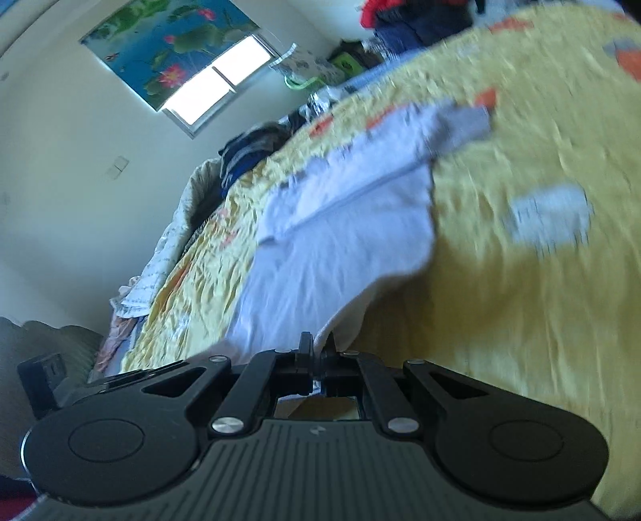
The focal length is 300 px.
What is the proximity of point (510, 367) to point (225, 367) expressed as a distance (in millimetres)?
149

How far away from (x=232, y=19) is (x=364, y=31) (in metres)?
1.194

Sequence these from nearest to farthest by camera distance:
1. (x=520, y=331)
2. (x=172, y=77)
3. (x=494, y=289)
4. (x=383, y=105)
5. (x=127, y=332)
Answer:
(x=520, y=331) < (x=494, y=289) < (x=383, y=105) < (x=127, y=332) < (x=172, y=77)

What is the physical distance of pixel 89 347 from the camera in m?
1.616

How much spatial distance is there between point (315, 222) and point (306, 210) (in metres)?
0.047

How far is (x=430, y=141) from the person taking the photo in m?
0.305

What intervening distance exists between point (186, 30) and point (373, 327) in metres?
2.836

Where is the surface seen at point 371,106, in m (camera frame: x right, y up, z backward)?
(0.128, 0.369, -0.604)

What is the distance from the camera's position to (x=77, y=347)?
60.25 inches

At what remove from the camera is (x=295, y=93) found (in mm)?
2282

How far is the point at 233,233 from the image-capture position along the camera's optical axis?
672mm

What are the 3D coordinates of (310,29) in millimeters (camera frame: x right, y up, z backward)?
(-58, 2361, -2254)

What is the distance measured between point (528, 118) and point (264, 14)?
2.967 meters

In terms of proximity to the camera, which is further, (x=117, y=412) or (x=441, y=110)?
(x=441, y=110)

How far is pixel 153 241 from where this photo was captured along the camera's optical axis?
2.106 meters

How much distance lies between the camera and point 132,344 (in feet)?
3.308

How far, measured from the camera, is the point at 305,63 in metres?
1.974

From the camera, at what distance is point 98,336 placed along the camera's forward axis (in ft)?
6.022

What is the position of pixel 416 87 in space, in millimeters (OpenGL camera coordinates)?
(202, 366, -499)

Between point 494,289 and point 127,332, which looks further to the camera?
point 127,332

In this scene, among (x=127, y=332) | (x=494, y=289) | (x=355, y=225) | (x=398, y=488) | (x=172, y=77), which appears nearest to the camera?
(x=398, y=488)

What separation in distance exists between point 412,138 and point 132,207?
2.272 m

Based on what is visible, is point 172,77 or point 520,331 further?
point 172,77
